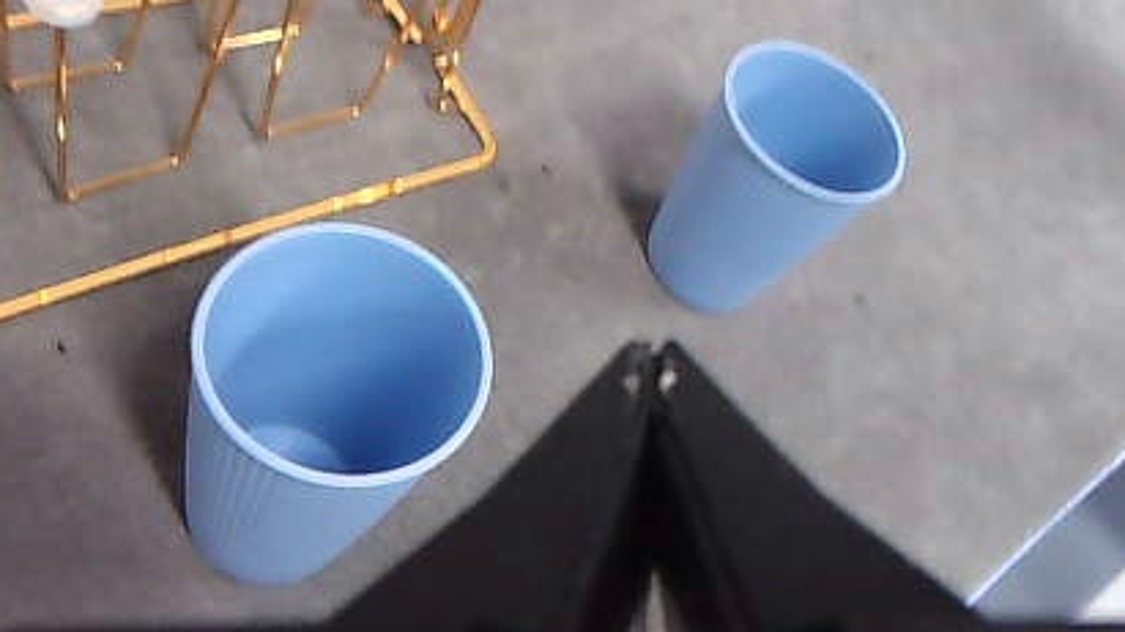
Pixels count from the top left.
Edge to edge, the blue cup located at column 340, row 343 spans 79 mm.
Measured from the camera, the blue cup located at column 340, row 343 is 406 mm away.
